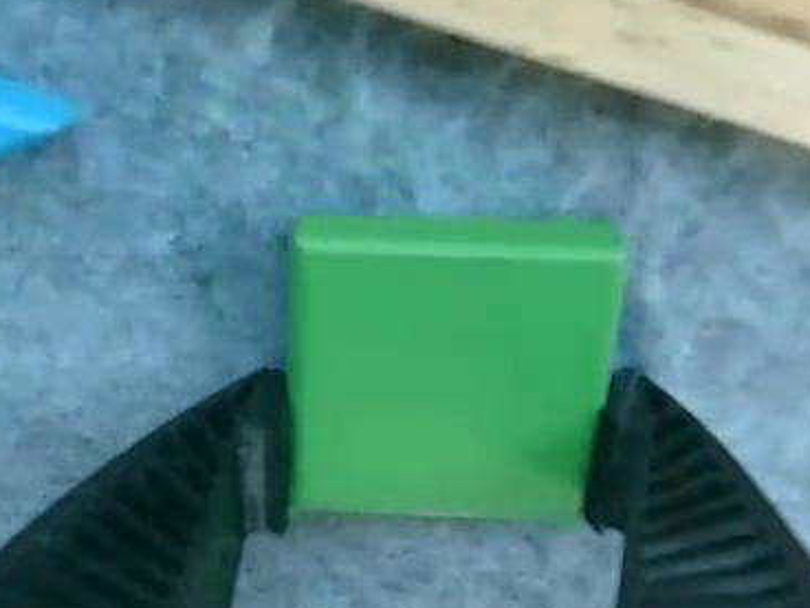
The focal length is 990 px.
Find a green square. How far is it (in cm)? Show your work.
Location: (454, 360)
Opposite edges: (290, 366), (609, 372)
Apparent span = sqrt((609 - 290)^2 + (372 - 366)^2) = 319 px
Real span ≈ 3.4 cm
Depth = focal length * real span / apparent span = 990 * 3.4 / 319 = 10.6 cm
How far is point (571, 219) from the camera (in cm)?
10.9
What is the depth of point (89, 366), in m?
0.12
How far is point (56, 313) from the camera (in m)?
0.12
